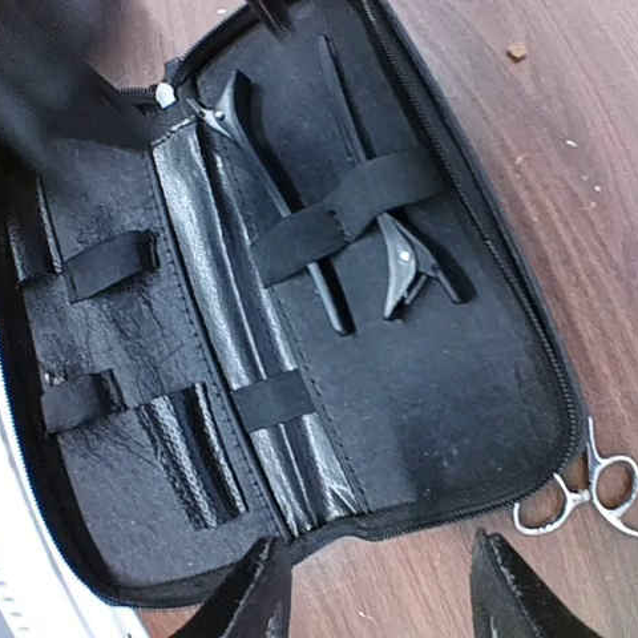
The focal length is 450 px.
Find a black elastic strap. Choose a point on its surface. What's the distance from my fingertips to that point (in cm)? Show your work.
Where the fingertips would meet: pixel (379, 557), depth ≈ 9.2 cm
Black elastic strap: pixel (399, 180), depth ≈ 14.5 cm
Forward = object depth − fingertip depth = 14.5 − 9.2 = 5.3 cm
Right of the fingertips ≈ 0.7 cm
Down from the fingertips ≈ -10.0 cm
Total distance = √(forward² + right² + down²) = √(5.3² + 0.7² + (-10.0)²) = 11.3 cm
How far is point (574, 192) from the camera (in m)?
0.166
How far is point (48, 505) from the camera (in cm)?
13.2
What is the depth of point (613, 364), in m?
0.161
